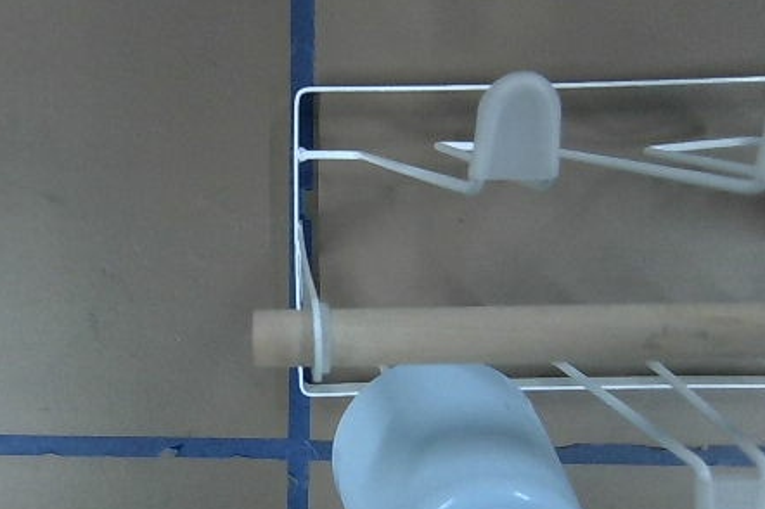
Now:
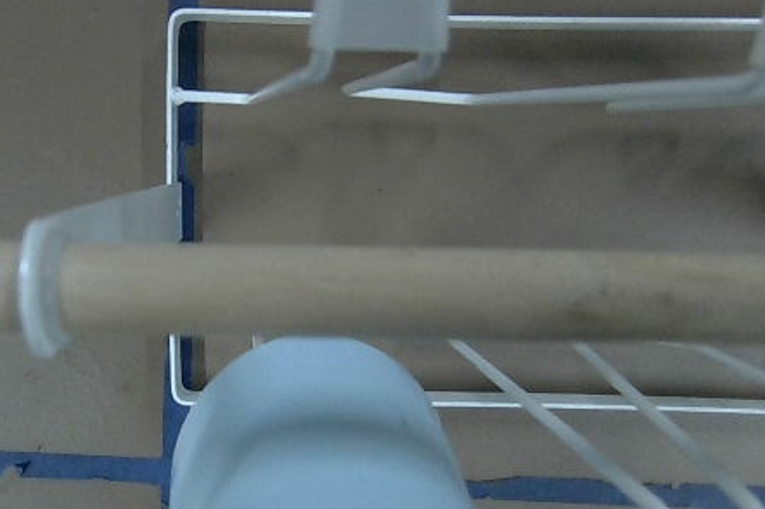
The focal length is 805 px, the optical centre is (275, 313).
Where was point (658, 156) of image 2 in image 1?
[685, 185]
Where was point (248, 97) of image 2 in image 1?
[359, 154]
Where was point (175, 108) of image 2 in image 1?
[299, 164]
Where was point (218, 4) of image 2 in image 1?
[333, 80]
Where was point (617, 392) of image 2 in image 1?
[656, 374]
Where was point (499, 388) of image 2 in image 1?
[565, 375]
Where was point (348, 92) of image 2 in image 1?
[435, 143]
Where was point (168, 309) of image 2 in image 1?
[397, 351]
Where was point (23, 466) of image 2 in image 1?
[177, 448]
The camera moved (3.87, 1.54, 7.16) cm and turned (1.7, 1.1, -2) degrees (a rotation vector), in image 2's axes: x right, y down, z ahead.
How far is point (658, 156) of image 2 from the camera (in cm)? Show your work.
Same point in image 1: (685, 185)
Lens distortion: small
Corrected for the turn = (685, 185) rotated by (-1.7, -1.1, 2) degrees = (668, 224)
Parallax in y = 224 - 156 = 68 px
Pixels from centre = 224 - 313 = -89 px
Depth = (focal length * move down - pixels from centre * move ahead) / parallax = (805 * 1.54 - (-89) * 7.16) / 68 = (1239.7 - (-637.24)) / 68 = 1876.94 / 68 = 27.6 cm
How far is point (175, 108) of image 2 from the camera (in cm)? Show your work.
Same point in image 1: (299, 164)
Lens distortion: small
Corrected for the turn = (299, 164) rotated by (-1.7, -1.1, 2) degrees = (288, 189)
Parallax in x = 288 - 175 = 113 px
Pixels from centre = 288 - 275 = 13 px
Depth = (focal length * move right - pixels from centre * move ahead) / parallax = (805 * 3.87 - 13 * 7.16) / 113 = (3115.35 - 93.08) / 113 = 3022.27 / 113 = 26.7 cm
